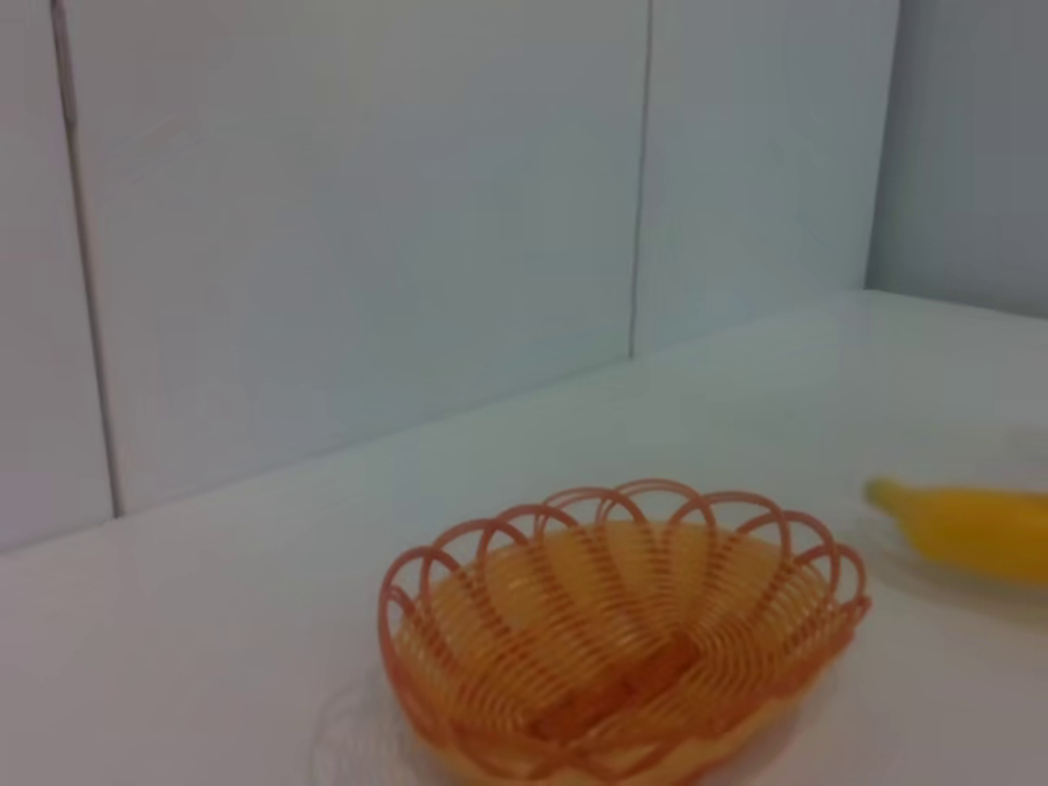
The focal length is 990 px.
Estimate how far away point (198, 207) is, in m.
0.454
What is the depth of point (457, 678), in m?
0.317
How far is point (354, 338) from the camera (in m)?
0.539
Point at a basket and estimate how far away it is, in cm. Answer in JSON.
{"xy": [623, 629], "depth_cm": 36.0}
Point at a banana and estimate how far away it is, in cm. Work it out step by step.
Pixel: (965, 529)
Edge pixels: (953, 567), (960, 488)
Apparent size = sqrt((960 - 953)^2 + (567 - 488)^2) = 79 px
Actual size: about 3.3 cm
Distance = focal length * actual size / apparent size = 990 * 3.3 / 79 = 41.4 cm
